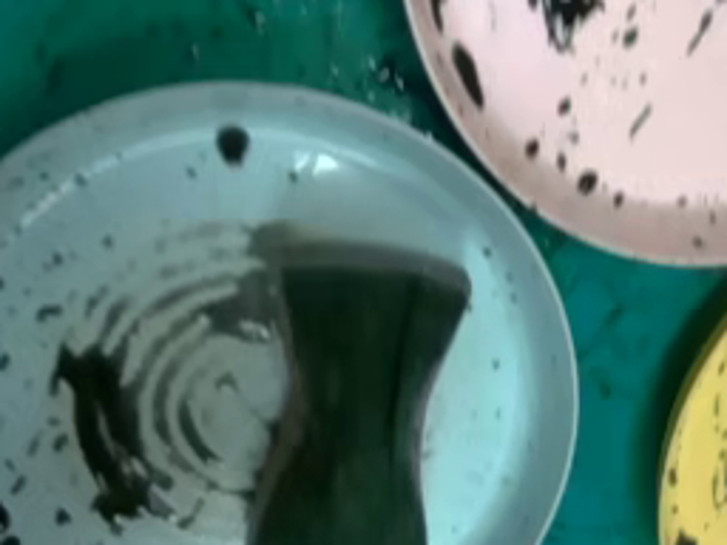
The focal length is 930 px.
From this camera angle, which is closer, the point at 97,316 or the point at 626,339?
the point at 97,316

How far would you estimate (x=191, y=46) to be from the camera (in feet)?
0.83

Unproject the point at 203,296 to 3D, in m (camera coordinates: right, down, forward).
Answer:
(-0.043, 0.007, 0.264)

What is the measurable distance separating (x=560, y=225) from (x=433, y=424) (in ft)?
0.24

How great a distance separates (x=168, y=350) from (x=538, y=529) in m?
0.12

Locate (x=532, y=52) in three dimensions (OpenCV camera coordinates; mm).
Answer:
(47, -60, 256)

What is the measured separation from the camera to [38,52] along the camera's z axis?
25.0 cm

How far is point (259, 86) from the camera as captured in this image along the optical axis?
0.782 feet

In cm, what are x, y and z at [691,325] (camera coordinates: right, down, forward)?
(10.5, 1.7, 28.6)

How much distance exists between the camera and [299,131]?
9.96 inches

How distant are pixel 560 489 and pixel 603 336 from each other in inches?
1.98

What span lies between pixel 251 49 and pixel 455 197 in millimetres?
66

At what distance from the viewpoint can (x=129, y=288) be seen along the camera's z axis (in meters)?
0.26

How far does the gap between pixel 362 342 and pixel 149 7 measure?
0.10m

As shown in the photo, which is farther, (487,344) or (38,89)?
(487,344)

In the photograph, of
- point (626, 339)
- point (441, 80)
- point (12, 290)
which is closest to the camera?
point (441, 80)

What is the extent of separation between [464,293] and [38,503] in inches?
5.38

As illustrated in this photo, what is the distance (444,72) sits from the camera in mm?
243

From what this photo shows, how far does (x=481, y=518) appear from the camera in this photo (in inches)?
11.23

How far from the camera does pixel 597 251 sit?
10.93 inches

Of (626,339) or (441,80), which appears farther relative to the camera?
(626,339)

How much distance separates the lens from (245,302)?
265 mm

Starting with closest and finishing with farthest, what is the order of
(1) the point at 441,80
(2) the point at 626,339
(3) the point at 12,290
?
(1) the point at 441,80, (3) the point at 12,290, (2) the point at 626,339
